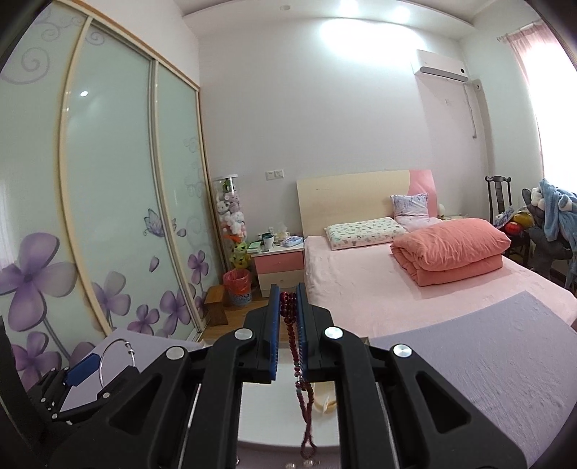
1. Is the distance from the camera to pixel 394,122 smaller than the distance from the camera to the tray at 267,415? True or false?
false
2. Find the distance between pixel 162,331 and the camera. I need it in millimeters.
roughly 1126 mm
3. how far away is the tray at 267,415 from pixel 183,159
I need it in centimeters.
roughly 186.5 cm
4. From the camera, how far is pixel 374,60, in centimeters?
roughly 172.4 cm
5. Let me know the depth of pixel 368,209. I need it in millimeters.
roughly 2034 mm
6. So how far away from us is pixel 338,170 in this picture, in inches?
roughly 80.5 in
